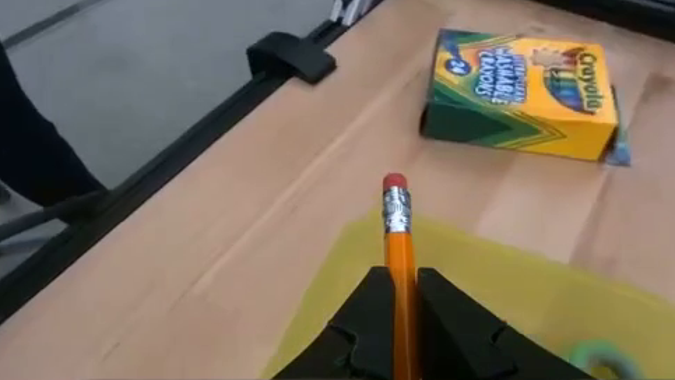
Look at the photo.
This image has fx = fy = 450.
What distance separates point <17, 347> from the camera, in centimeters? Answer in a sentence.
Point <17, 347> appears at a camera distance of 19.1 centimeters.
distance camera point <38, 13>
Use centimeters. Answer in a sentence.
Point <38, 13> is at a depth of 182.7 centimeters.
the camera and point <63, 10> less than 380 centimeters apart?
yes
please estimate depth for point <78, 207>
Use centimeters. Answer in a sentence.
The range from the camera to point <78, 207> is 23.3 centimeters.
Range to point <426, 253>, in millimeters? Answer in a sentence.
The camera is separated from point <426, 253> by 208 millimeters.
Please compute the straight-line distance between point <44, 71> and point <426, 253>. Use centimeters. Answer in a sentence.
Measured point to point, point <44, 71> and point <426, 253> are 175.5 centimeters apart.
